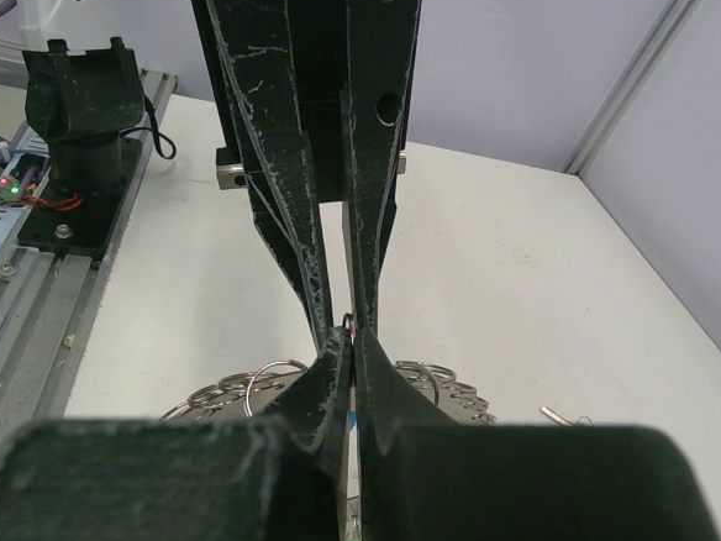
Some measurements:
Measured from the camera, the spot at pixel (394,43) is 5.5 inches away.
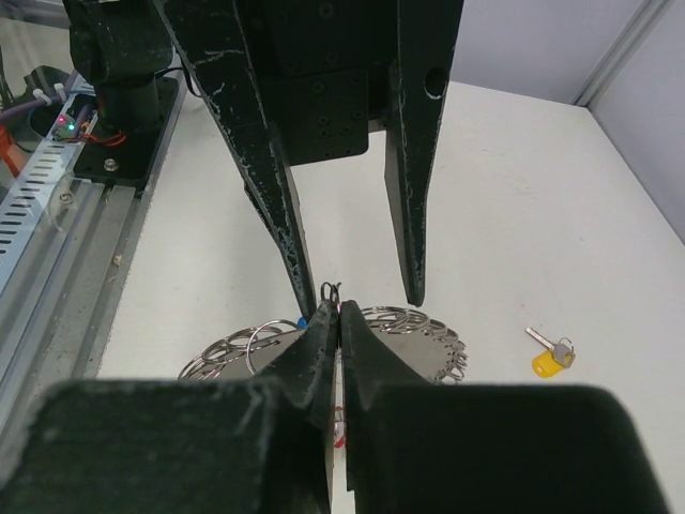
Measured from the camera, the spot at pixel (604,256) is 20.8 inches away.
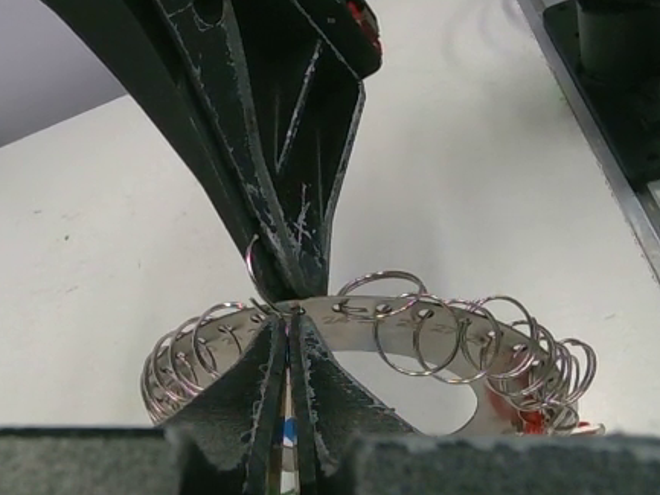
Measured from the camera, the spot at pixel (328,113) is 7.3 inches away.
